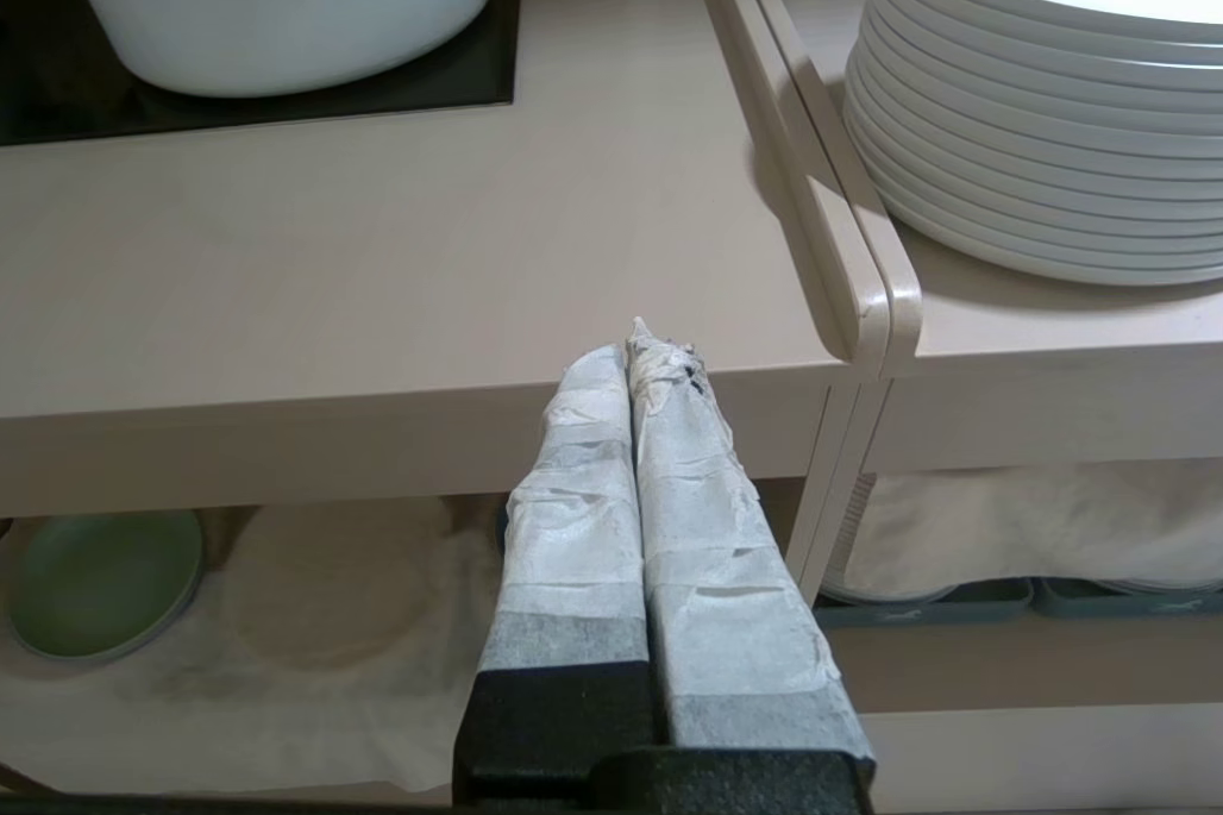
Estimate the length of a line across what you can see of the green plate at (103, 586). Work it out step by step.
Physical span ≈ 19.6 cm
Opposite edges: (9, 591), (200, 581)
Apparent span = sqrt((200 - 9)^2 + (591 - 581)^2) = 191 px
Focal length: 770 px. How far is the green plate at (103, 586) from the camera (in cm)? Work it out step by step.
Depth = focal length * physical span / apparent span = 770 * 19.6 / 191 = 79.0 cm
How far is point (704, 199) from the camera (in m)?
0.422
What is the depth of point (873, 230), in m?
0.359
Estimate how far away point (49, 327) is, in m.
0.395
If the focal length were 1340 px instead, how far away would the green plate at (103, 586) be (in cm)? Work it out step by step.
Depth = focal length * physical span / apparent span = 1340 * 19.6 / 191 = 137.5 cm
